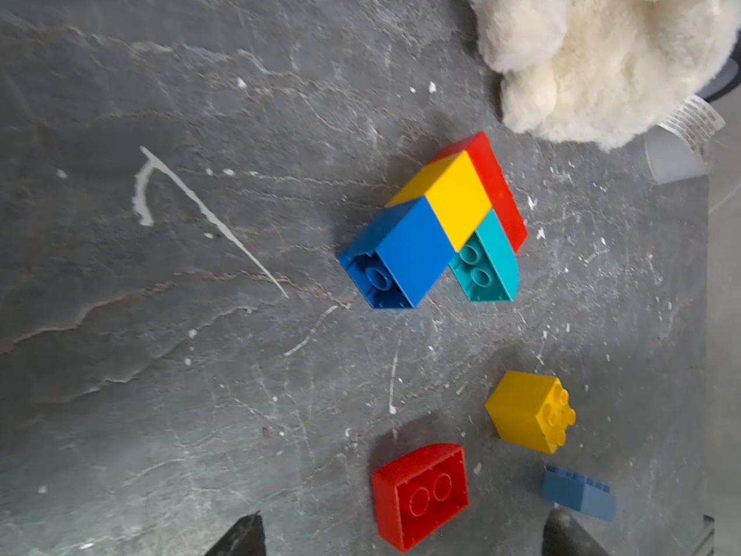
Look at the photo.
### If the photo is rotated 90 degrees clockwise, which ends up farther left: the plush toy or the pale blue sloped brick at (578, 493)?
the pale blue sloped brick

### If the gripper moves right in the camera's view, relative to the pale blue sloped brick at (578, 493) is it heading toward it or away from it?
toward it

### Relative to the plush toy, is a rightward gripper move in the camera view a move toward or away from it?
toward

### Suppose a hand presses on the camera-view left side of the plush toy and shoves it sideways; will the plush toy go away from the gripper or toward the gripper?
away from the gripper

